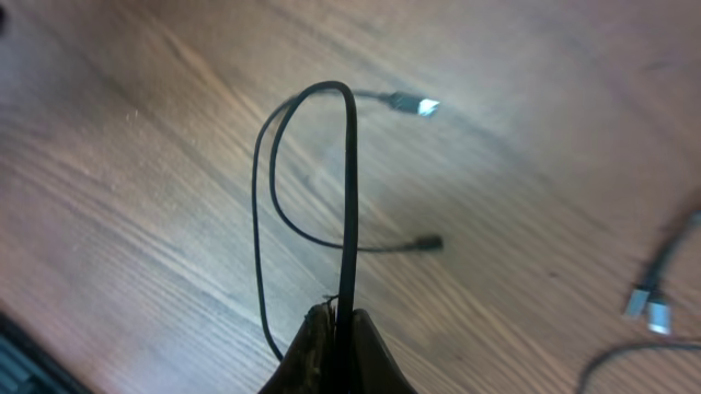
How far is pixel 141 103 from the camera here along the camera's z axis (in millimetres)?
347

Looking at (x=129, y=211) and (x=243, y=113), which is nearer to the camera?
(x=243, y=113)

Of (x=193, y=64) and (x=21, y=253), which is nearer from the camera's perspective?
(x=193, y=64)

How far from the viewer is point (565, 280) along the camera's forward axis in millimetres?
315

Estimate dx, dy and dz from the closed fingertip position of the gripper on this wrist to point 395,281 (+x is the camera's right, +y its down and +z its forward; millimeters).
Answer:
(46, 47, 241)

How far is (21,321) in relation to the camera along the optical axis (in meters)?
0.40

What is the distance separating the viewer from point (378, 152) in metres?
0.32

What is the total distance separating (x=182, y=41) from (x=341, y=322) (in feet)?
1.13

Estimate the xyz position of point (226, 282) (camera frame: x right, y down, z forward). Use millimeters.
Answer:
(-123, 89, 360)

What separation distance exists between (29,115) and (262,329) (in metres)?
0.33

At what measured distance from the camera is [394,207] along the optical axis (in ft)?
1.07

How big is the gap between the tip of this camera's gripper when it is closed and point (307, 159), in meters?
0.25

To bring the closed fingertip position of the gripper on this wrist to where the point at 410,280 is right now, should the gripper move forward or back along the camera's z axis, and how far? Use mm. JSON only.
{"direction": "forward", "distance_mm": 239}

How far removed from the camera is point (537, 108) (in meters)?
0.30

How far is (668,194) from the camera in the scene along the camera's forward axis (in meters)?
0.29

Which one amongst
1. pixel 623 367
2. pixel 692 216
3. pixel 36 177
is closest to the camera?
pixel 692 216

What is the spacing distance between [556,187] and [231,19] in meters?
0.33

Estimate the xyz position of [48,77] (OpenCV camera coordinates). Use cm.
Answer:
(-30.3, -12.0, 35.7)

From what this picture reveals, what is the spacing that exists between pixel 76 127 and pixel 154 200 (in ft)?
0.37

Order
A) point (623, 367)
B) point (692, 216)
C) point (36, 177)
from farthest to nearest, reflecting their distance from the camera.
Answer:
point (36, 177), point (623, 367), point (692, 216)

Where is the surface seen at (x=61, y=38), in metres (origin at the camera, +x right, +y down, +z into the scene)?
(-0.284, -0.155, 0.350)

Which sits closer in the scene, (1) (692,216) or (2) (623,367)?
(1) (692,216)

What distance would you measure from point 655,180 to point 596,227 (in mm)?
60

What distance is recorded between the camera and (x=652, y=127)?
291mm

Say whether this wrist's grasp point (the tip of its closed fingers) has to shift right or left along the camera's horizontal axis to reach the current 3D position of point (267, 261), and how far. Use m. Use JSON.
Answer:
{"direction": "left", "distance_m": 0.078}

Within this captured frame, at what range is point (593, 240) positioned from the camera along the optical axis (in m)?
0.31

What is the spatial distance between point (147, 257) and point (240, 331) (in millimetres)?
124
